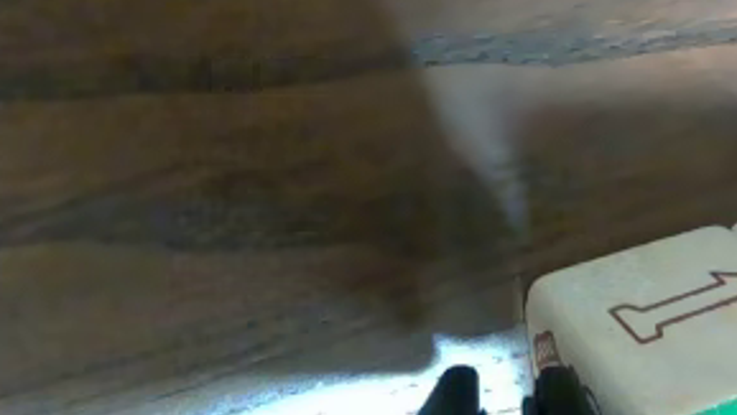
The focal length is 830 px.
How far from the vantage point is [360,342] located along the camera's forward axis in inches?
3.98

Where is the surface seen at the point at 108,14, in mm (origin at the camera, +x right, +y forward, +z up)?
(-24, 81, 18)

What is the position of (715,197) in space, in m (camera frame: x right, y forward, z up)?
(0.046, 0.104, 0.001)

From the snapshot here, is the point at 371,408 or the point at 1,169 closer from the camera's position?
the point at 1,169

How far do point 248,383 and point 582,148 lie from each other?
0.155 ft

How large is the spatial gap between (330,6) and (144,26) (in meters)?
0.018

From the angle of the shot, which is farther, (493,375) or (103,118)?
(493,375)

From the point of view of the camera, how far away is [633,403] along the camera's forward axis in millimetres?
80

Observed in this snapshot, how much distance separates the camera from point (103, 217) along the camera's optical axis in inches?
3.50

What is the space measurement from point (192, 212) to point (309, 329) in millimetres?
20

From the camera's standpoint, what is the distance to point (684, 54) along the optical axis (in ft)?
0.313

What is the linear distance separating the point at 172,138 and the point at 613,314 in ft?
0.167

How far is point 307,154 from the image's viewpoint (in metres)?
0.091

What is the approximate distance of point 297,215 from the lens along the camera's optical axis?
0.093 meters

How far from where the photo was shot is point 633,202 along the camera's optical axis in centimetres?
10.2

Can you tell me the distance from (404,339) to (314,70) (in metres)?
0.035

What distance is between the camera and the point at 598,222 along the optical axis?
0.334ft

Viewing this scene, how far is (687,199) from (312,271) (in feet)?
0.159

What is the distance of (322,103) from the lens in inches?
3.49

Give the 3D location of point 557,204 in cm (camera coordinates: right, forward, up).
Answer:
(2.3, 10.0, 0.0)
